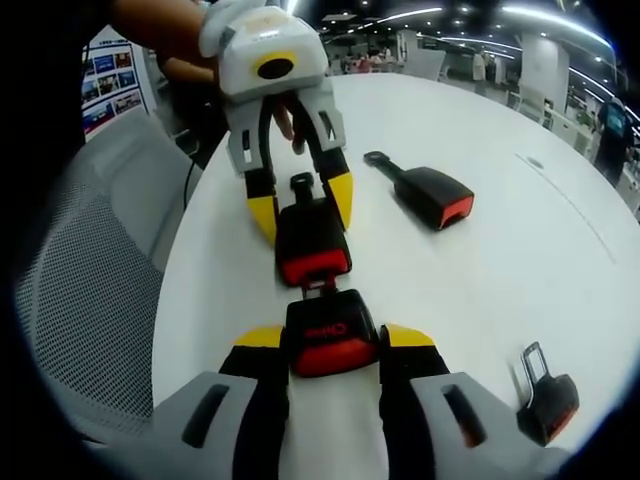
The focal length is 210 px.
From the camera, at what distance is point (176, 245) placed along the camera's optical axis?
0.683 ft

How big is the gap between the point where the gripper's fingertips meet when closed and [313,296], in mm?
29

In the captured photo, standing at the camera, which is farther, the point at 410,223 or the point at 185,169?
the point at 185,169

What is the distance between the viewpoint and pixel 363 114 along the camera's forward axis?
0.431 metres

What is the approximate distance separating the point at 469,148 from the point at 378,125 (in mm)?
181

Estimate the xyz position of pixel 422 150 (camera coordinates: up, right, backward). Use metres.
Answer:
(0.131, 0.144, -0.277)

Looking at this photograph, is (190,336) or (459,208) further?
(459,208)

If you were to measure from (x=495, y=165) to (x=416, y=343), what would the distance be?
0.315 metres

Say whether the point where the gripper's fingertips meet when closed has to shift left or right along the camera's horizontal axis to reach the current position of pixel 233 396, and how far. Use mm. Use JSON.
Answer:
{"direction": "left", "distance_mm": 33}

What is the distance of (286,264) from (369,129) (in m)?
0.324

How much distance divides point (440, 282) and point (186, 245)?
0.256m

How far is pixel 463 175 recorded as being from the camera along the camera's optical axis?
0.735 feet

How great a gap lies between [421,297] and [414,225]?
7.1cm

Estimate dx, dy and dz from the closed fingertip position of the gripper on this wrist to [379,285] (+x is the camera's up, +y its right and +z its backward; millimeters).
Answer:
(27, 34, -20)

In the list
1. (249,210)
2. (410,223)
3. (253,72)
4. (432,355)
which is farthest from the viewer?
(249,210)

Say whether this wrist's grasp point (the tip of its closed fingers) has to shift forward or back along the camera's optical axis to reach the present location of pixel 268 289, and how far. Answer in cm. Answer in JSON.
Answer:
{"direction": "forward", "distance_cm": 3.0}

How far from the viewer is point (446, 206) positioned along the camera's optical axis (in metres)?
0.152

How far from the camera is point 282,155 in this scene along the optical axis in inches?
12.58

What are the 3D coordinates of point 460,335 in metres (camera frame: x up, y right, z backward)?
(-0.065, 0.088, -0.108)

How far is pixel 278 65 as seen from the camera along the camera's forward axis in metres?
0.097

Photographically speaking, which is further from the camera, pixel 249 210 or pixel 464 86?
pixel 464 86

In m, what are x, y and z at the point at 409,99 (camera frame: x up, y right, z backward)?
(0.432, 0.260, -0.524)

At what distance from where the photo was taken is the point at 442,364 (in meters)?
0.063

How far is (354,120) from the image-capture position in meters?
0.405

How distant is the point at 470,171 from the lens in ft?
0.752

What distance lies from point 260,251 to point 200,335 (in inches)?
3.60

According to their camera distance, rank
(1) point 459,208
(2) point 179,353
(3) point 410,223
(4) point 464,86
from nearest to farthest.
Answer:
(2) point 179,353 < (1) point 459,208 < (3) point 410,223 < (4) point 464,86
